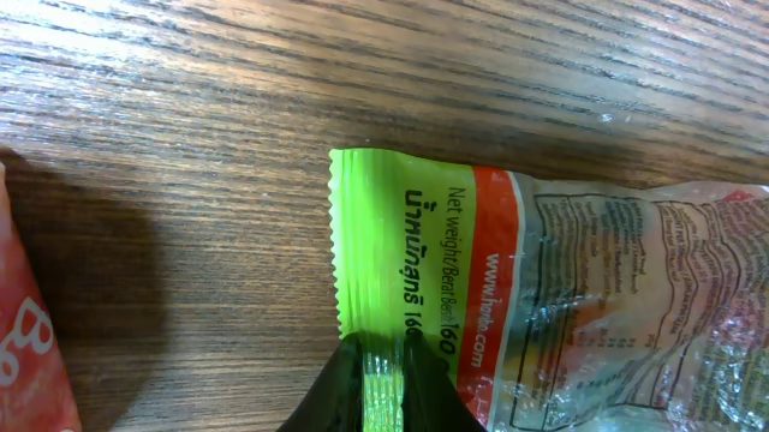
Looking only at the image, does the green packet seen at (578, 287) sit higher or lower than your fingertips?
higher

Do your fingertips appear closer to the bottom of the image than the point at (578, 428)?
no

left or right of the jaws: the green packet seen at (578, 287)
right

